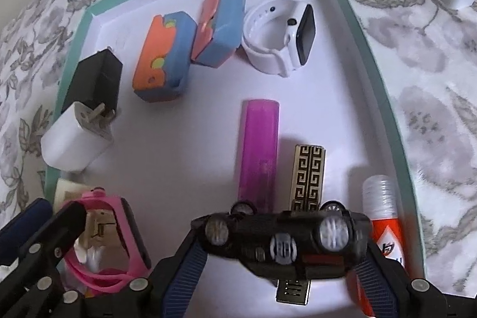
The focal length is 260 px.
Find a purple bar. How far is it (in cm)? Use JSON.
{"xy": [258, 150], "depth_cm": 14.2}
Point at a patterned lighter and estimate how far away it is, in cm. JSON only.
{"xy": [305, 180], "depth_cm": 12.5}
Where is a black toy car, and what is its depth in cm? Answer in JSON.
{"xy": [280, 238], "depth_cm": 8.8}
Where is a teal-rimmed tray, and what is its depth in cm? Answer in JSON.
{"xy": [353, 24], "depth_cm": 14.3}
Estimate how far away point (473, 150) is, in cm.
14.3
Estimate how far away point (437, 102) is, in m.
0.152
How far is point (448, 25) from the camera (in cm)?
16.7
